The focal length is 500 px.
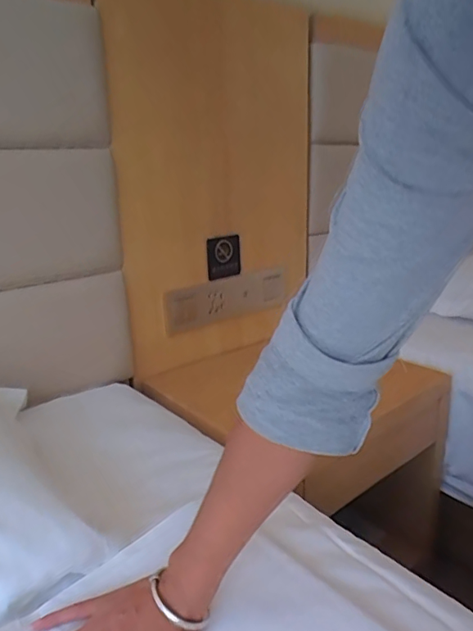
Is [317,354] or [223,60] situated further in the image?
[223,60]

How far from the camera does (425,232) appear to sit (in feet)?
0.918

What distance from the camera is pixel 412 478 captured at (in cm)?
111.5

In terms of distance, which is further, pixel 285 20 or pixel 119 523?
pixel 285 20

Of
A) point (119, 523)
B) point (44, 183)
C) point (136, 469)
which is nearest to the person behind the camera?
point (119, 523)

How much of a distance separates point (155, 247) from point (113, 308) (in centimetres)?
15.4

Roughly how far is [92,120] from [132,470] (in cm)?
77.7

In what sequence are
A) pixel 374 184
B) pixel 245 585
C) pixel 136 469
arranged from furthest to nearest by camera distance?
pixel 136 469
pixel 245 585
pixel 374 184

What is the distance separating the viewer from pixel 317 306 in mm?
332

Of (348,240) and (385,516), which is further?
(385,516)

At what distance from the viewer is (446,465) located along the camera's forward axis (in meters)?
1.110

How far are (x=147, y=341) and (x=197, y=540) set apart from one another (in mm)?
658

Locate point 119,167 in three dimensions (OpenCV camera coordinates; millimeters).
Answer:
(-222, -279, 936)

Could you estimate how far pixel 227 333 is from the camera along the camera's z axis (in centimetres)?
118.1

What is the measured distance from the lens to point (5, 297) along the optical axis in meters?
0.832

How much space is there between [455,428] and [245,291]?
1.839 feet

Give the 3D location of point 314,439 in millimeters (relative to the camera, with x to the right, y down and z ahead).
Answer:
(59, 94, 375)

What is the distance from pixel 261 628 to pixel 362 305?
0.326 metres

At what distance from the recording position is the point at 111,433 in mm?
775

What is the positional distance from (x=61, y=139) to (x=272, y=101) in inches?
19.67

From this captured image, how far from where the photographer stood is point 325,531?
1.893 ft

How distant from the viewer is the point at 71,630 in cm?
43.9

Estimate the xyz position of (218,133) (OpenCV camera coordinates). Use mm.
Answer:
(-40, -413, 1123)
